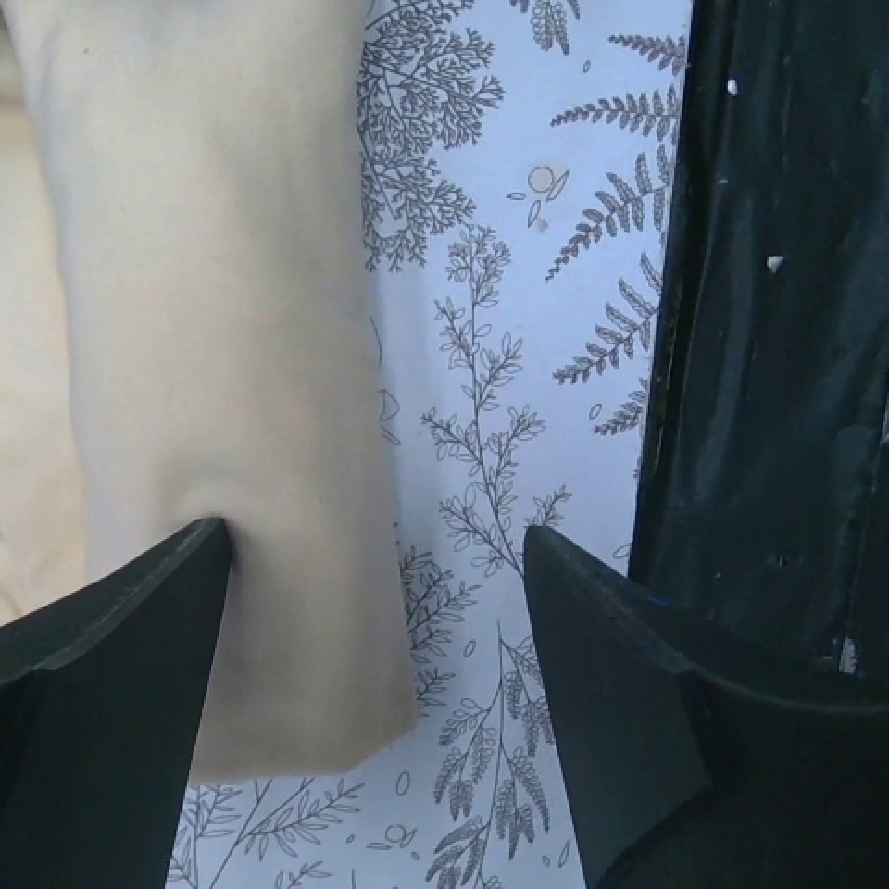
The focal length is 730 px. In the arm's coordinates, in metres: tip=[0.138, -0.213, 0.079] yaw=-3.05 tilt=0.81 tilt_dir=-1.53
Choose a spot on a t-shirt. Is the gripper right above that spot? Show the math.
T-shirt: at (175, 334)
Spot straight below the gripper: (368, 514)
Error right in the image ≈ -0.044 m
Error up in the image ≈ 0.043 m
Image right, in the arm's axes = (cos(yaw), sin(yaw)) = (cos(-3.05), sin(-3.05)) = (-0.996, -0.091)
Image up, in the arm's axes = (-sin(yaw), cos(yaw)) = (0.091, -0.996)
Move = error right × image right + error up × image up = -0.044 × (-0.996, -0.091) + 0.043 × (0.091, -0.996) = (0.048, -0.039) m
New position = tip + move = (0.138, -0.213) + (0.048, -0.039) = (0.186, -0.252) m
Distance to move = √(0.048² + (-0.039)²) = 0.062 m
Lined up (within 0.02 m)? 0.062 ≥ 0.02, so no
